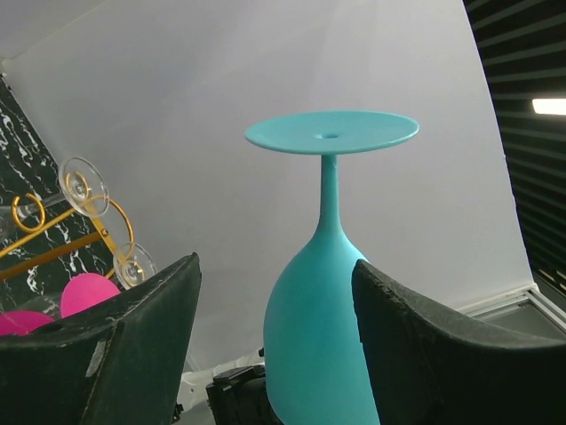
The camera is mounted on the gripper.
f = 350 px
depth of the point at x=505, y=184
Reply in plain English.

Somewhere near 0.775 meters.

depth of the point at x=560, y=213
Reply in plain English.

Somewhere near 2.808 meters.

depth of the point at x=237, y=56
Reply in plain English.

Somewhere near 0.749 meters.

